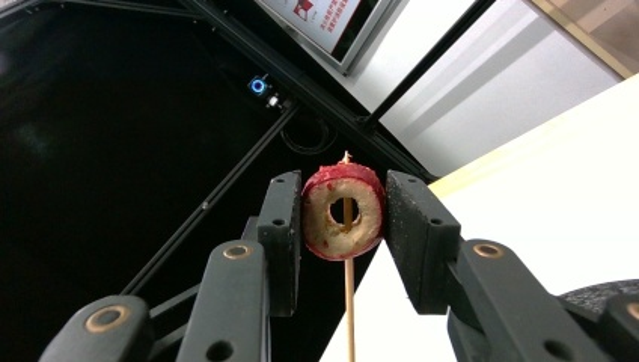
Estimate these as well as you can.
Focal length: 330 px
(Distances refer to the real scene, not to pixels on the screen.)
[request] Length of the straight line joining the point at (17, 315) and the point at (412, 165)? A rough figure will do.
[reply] Just about 156 cm.
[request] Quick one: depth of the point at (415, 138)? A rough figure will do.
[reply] 177 cm.
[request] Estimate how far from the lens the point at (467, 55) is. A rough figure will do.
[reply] About 135 cm from the camera.
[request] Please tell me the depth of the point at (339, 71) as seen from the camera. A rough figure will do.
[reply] The depth is 171 cm.
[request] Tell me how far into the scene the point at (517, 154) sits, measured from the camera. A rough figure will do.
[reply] Maybe 42 cm.
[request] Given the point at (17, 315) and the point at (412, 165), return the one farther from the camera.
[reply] The farther one is the point at (412, 165).
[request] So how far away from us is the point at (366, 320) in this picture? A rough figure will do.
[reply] Roughly 46 cm from the viewpoint.
